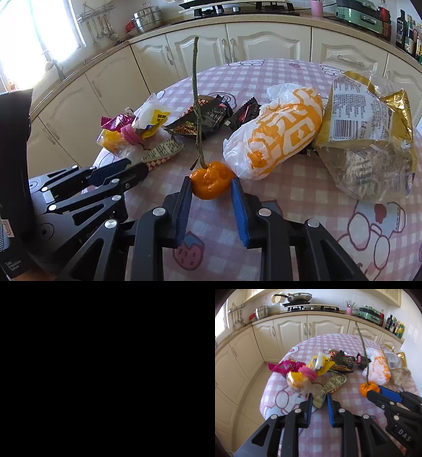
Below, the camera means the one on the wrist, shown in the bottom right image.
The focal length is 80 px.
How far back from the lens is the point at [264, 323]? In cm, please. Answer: 64.6 centimeters
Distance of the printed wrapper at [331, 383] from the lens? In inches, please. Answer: 5.6 inches
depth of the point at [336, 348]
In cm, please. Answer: 24.9 centimeters
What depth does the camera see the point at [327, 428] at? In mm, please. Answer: 98 millimeters
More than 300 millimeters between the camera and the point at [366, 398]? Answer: No
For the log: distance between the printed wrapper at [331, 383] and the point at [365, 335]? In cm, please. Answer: 83.5 centimeters
